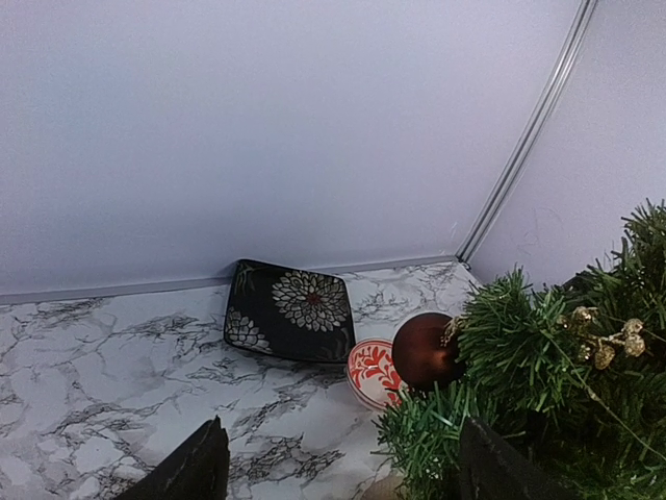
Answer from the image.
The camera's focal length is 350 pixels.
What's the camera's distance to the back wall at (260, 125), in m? The depth is 0.46m.
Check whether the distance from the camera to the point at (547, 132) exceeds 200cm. No.
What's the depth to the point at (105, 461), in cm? About 27cm.
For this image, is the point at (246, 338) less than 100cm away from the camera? Yes.
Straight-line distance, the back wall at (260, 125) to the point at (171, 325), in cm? Around 31cm.
